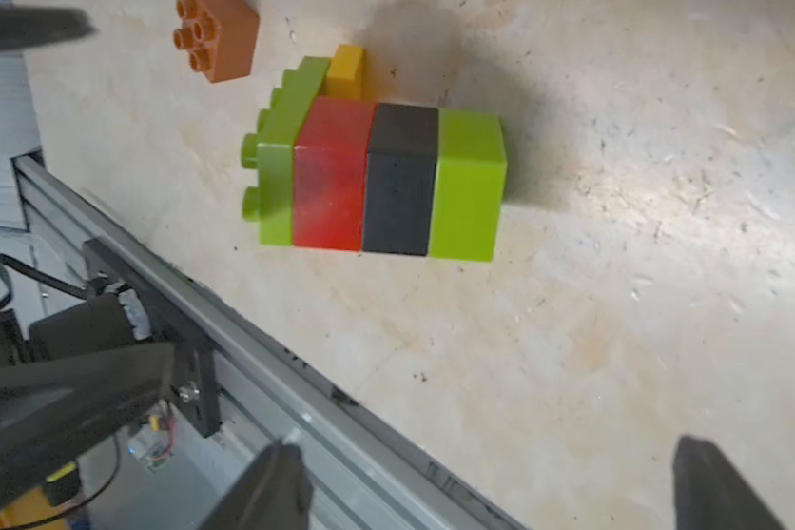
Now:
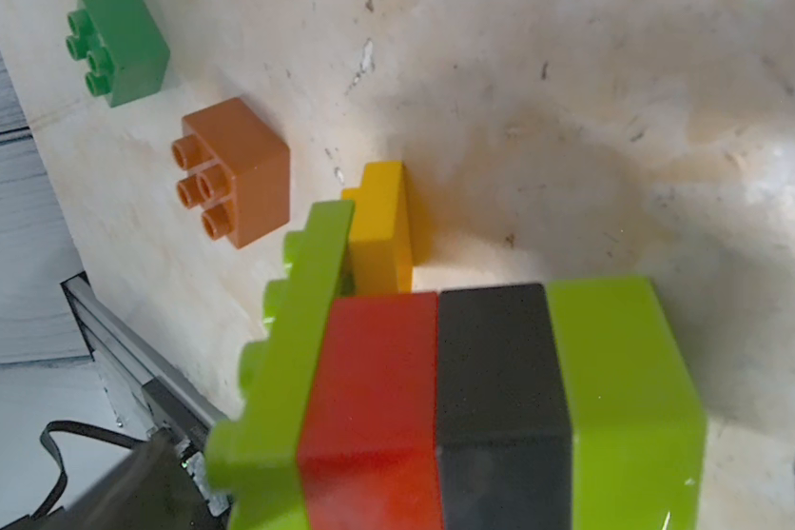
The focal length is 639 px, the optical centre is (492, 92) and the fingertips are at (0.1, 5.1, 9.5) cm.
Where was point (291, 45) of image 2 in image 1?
out of view
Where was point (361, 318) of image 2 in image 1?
[331, 103]
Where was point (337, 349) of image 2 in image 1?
[316, 113]
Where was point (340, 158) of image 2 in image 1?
[296, 24]
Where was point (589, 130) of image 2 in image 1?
[440, 0]
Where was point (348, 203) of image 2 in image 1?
[327, 59]
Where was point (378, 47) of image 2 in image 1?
out of view
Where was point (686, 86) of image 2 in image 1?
out of view
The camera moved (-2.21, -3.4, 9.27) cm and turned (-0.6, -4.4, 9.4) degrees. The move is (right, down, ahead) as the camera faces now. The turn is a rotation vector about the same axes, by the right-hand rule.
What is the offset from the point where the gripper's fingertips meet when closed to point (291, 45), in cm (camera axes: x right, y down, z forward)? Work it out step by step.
Match in image 1: out of view, so can't triangulate
Estimated depth ≈ 17.4 cm
Right of the camera = (x - centre x) × depth / focal length = (291 - 492) × 17.4 / 639 = -5.5 cm
Down from the camera = (y - centre y) × depth / focal length = (45 - 92) × 17.4 / 639 = -1.3 cm
From the fingertips = (right, down, depth) - fingertips = (-5.5, -1.3, 17.4) - (0.1, 5.1, 9.5) = (-5.6, -6.4, 7.9) cm
Would the fingertips close on that exact spot? no
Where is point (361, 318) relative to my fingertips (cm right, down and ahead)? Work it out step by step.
Match in image 1: (331, 103)
Lens distortion: small, but non-square pixels can throw off triangulation
Estimated depth ≈ 11.1 cm
Right of the camera ≈ -2.3 cm
Down from the camera ≈ 3.6 cm
From the fingertips = (right, down, depth) - fingertips = (-2.3, 3.6, 11.1) - (0.1, 5.1, 9.5) = (-2.4, -1.5, 1.6) cm
Would the fingertips close on that exact spot? no
